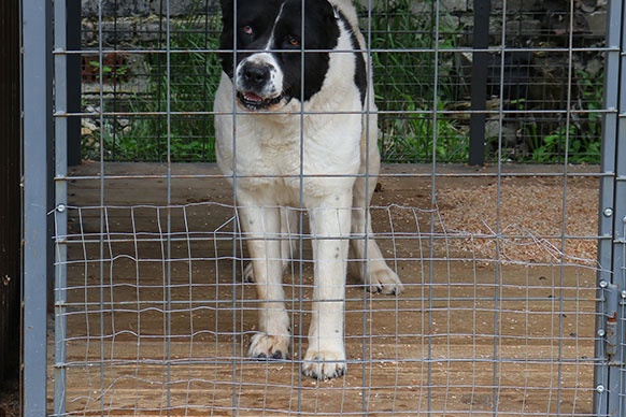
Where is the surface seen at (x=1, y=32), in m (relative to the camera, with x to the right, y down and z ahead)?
(-0.90, -0.51, 3.16)

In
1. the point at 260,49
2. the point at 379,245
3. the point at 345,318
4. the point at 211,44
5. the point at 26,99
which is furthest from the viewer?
the point at 211,44

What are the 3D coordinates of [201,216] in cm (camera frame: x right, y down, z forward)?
(-53, 4, 522)

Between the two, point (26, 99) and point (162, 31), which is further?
point (162, 31)

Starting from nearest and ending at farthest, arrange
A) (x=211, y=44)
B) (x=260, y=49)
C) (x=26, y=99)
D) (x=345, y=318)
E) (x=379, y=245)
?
(x=26, y=99), (x=260, y=49), (x=345, y=318), (x=379, y=245), (x=211, y=44)

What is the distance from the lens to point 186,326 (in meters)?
3.80

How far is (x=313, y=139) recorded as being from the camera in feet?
11.5

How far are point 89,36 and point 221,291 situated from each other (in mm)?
3271

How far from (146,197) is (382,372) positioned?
7.88 ft

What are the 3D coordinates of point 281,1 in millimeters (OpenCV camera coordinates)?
(-96, -629, 3336)

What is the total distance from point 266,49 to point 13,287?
1.28m

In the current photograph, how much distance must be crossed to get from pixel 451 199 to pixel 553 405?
246 centimetres

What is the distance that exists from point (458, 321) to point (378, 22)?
320cm

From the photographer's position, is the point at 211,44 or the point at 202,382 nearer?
the point at 202,382

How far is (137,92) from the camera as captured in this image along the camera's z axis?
20.7ft

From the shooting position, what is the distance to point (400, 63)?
665cm

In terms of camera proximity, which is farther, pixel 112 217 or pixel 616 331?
pixel 112 217

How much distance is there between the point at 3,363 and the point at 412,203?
2504 millimetres

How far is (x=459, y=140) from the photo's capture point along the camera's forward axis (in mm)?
6838

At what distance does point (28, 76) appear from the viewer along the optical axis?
2.70 m

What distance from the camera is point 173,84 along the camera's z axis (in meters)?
6.46

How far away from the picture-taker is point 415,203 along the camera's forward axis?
5522mm

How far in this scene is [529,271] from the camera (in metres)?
4.57
